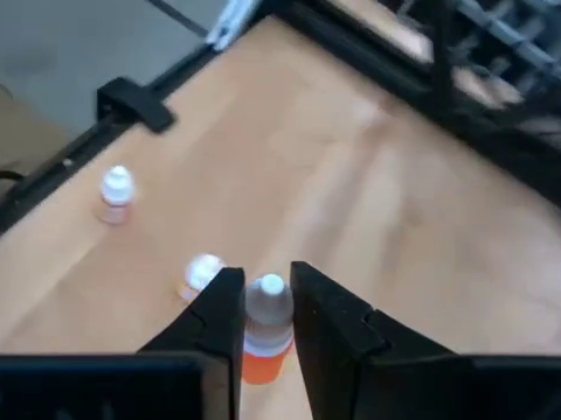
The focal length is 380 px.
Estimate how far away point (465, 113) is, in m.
0.410
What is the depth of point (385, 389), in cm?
5.3
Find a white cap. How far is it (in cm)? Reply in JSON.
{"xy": [117, 182], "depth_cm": 21.0}
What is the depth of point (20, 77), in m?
1.322
